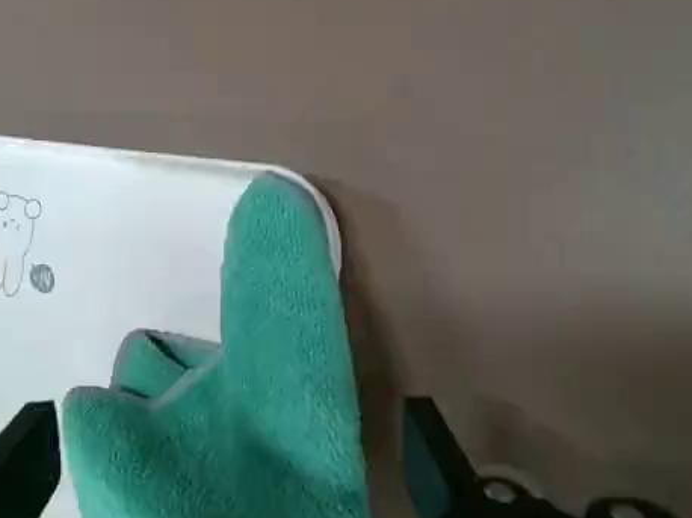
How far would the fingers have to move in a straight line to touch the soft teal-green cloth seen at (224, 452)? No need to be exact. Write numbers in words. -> five centimetres
